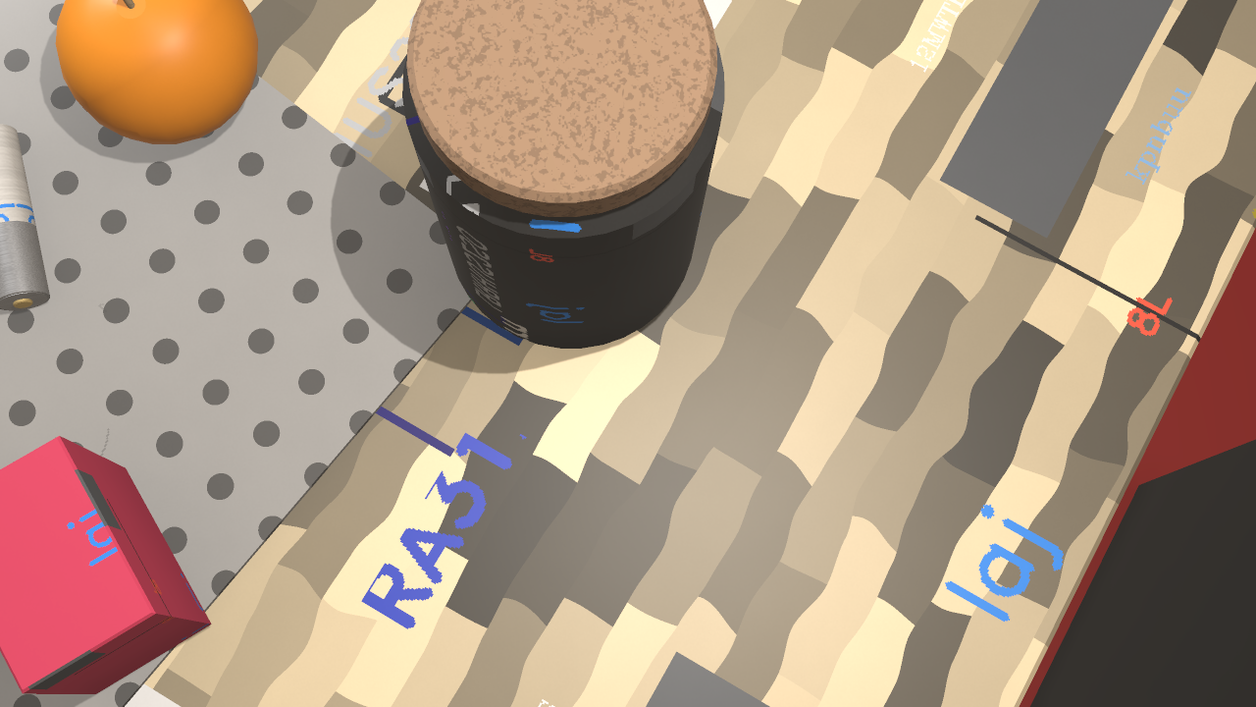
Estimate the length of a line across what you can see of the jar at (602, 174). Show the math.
Physical size: about 7.8 cm
Edges: (423, 174), (708, 174)
Size in the image = 708 - 423 = 285 px
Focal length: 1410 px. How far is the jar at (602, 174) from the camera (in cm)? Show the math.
Depth = focal length * physical size / size in the image = 1410 * 7.8 / 285 = 38.6 cm
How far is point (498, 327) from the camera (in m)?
0.508
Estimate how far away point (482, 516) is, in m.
0.492
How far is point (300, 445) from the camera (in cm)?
49.4
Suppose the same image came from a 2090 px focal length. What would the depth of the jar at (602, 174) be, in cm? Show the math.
Depth = focal length * physical size / size in the image = 2090 * 7.8 / 285 = 57.2 cm
